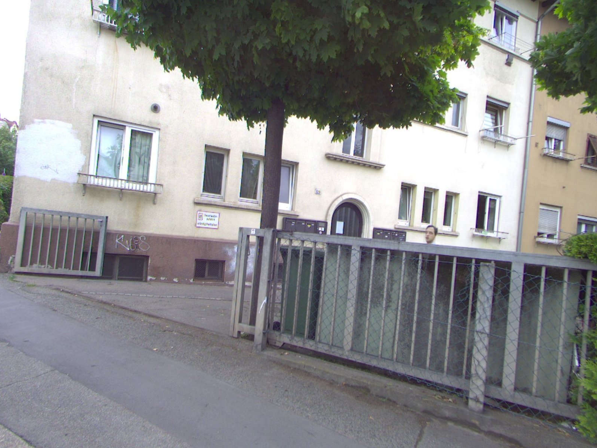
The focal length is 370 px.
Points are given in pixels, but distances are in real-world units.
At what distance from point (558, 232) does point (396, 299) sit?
11695 millimetres

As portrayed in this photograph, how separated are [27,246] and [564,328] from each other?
25.4 feet

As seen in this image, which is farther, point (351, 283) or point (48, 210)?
point (48, 210)

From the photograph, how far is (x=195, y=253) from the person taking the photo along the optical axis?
25.5ft

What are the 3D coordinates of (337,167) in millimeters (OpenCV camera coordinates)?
(983, -1357, 9357)

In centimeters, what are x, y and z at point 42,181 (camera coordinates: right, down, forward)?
(-467, -74, 665)

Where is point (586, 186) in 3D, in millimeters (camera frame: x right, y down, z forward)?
(10702, -1315, 13905)

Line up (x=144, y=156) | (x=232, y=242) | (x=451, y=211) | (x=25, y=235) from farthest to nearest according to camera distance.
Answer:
(x=451, y=211) → (x=232, y=242) → (x=144, y=156) → (x=25, y=235)

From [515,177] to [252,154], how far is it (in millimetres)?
9189

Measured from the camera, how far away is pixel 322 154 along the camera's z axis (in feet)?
30.2

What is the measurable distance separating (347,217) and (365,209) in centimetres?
144

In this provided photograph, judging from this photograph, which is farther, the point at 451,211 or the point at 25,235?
the point at 451,211

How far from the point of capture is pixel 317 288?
394cm

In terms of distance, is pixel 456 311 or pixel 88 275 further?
pixel 88 275

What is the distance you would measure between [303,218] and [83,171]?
15.5 feet

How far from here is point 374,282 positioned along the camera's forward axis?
3.35 meters

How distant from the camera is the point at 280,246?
387cm

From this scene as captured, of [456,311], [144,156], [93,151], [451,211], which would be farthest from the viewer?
[451,211]

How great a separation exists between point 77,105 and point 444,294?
7103 mm

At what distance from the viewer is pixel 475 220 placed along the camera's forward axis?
1163cm

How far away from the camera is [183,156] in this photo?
7754 mm

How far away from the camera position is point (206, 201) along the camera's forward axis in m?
7.93

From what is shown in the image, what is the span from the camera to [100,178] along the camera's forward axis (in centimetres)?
706
